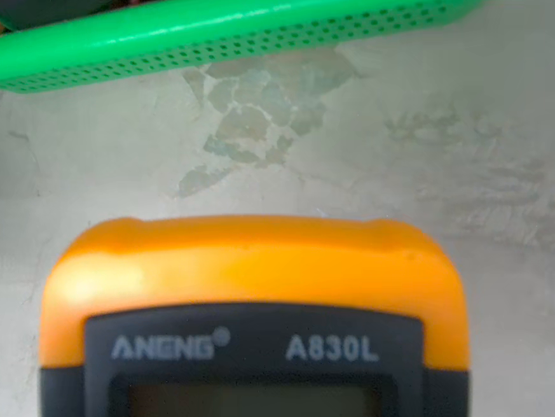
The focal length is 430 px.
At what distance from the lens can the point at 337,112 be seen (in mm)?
234

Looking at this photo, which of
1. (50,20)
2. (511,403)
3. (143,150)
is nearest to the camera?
(50,20)

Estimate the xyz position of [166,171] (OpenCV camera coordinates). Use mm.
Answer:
(-67, -21, 252)

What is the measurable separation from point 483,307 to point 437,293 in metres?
0.159

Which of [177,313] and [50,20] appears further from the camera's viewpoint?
[50,20]

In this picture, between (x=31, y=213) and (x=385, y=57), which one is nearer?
(x=385, y=57)

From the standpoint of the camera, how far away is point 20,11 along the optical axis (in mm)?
177

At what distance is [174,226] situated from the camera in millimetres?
71

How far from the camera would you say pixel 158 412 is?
0.067 metres

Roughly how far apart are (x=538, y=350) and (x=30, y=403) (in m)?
0.277

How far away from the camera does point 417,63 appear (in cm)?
22.8

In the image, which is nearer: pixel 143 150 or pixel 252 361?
pixel 252 361

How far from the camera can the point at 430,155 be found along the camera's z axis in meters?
0.222

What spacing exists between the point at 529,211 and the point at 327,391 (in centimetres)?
18.0

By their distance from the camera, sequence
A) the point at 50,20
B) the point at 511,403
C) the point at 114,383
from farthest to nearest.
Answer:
1. the point at 511,403
2. the point at 50,20
3. the point at 114,383

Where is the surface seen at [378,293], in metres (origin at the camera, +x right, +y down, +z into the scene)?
(0.015, 0.012, 0.067)

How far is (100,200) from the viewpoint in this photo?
0.851 feet

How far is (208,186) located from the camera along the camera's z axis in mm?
245

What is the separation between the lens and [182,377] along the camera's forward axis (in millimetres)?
66

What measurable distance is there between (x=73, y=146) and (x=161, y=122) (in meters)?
0.063

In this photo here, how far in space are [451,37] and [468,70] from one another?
0.019 metres

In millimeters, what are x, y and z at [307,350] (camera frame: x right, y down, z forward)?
(4, 20, 66)
